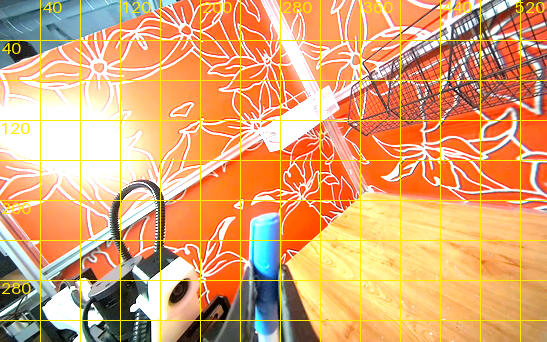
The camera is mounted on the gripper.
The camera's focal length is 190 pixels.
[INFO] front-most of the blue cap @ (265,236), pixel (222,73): The blue cap @ (265,236)
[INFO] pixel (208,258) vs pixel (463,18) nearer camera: Pixel (463,18)
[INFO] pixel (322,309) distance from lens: 464 millimeters
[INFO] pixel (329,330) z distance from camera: 415 millimeters
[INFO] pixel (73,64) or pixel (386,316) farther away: Pixel (73,64)
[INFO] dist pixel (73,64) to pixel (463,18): 966 millimeters
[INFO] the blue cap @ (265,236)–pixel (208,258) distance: 678 millimeters
